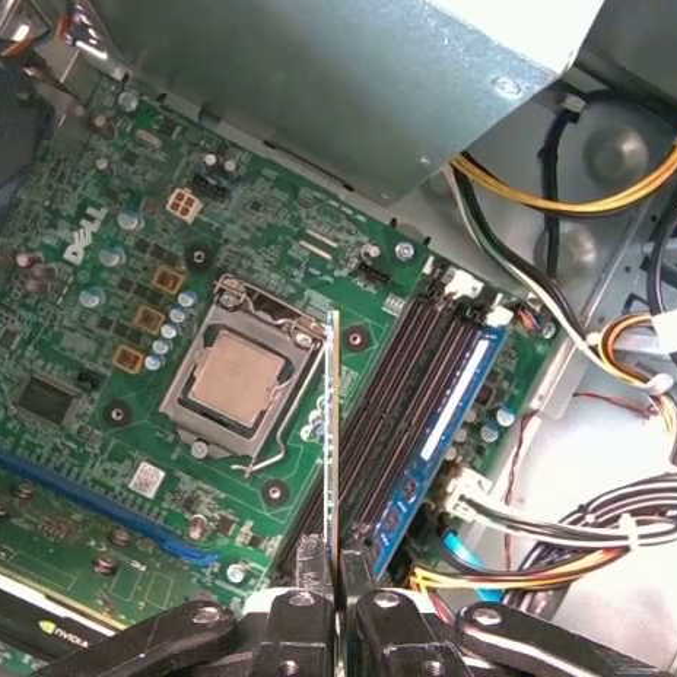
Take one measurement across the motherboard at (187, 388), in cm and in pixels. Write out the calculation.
True size: about 18.2 cm
Edges: (68, 605), (303, 177)
Size in pixels = sqrt((303 - 68)^2 + (605 - 177)^2) = 488 px
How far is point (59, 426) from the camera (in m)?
0.243
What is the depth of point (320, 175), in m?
0.251
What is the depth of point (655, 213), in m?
0.261
